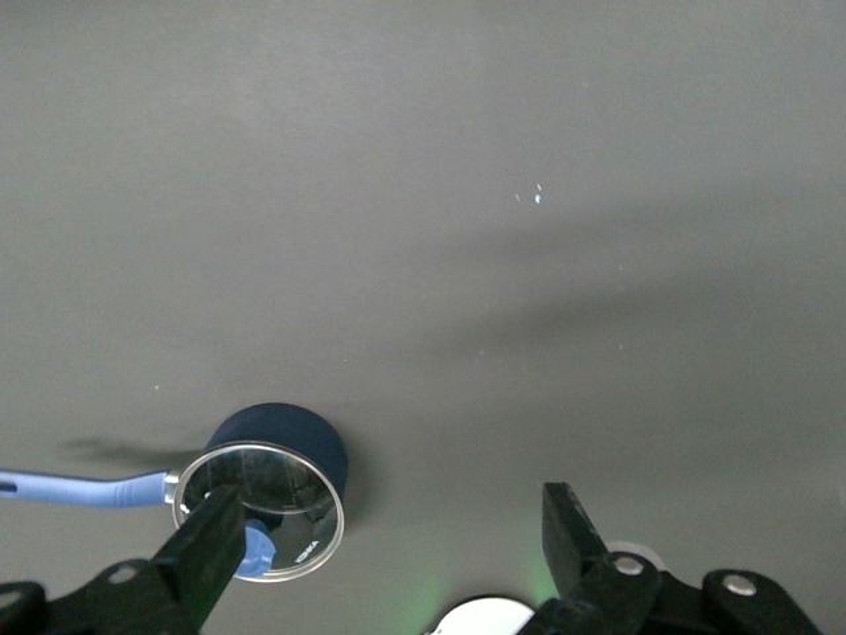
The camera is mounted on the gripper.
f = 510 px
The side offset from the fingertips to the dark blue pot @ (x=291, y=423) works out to 13.3cm left.
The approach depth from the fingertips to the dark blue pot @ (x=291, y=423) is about 36.7cm.
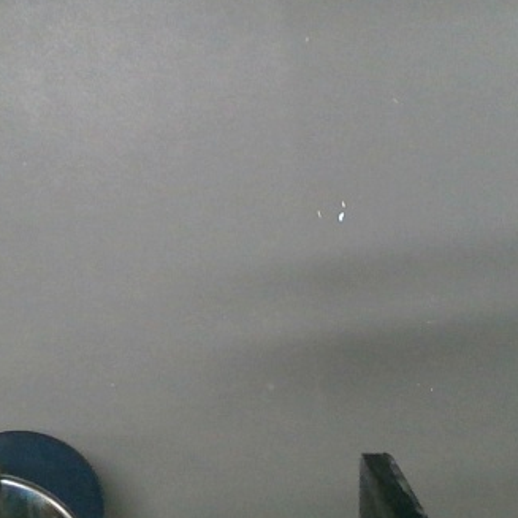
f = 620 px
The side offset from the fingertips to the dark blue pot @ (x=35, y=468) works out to 15.1cm left.
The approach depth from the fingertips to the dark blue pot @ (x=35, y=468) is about 35.1cm.
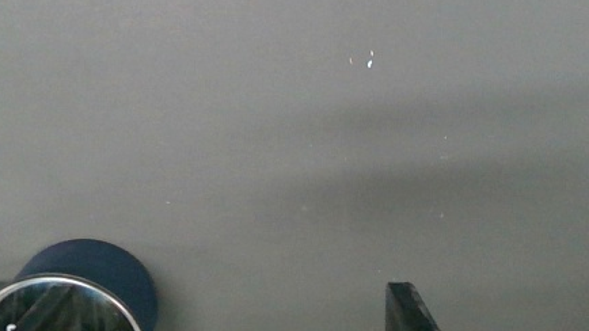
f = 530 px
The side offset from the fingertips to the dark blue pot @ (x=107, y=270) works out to 15.2cm left.
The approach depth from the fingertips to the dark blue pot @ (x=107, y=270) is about 35.6cm.
